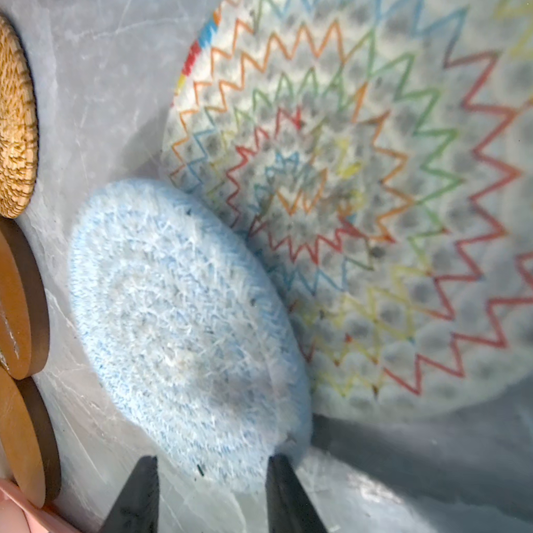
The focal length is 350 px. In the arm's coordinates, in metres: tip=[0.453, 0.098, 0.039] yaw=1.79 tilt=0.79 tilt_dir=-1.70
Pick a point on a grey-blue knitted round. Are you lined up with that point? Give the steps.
Grey-blue knitted round: at (176, 304)
Where the gripper would land if lowered straight down: (239, 453)
Offset right in the picture ≈ -0.019 m
Offset up in the picture ≈ 0.040 m
Picture right, in the arm's axes = (cos(yaw), sin(yaw)) = (cos(1.79), sin(1.79)) = (-0.217, 0.976)
Picture up, in the arm's axes = (-sin(yaw), cos(yaw)) = (-0.976, -0.217)
Move = offset right · picture right + offset up · picture up = -0.019 · (-0.217, 0.976) + 0.040 · (-0.976, -0.217) = (-0.035, -0.027) m
Target = tip + move = (0.453, 0.098) + (-0.035, -0.027) = (0.418, 0.071) m
Length of the move = √((-0.035)² + (-0.027)²) = 0.044 m
Lined up (within 0.02 m)? 0.044 ≥ 0.02, so no
